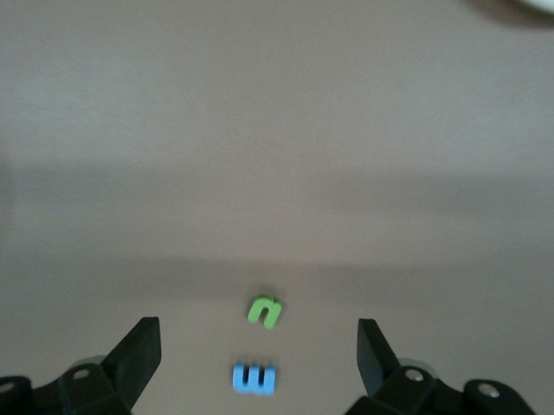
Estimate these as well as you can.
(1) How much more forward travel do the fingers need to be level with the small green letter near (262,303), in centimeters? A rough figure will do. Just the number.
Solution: 11
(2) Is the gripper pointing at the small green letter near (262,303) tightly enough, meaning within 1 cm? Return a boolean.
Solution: false
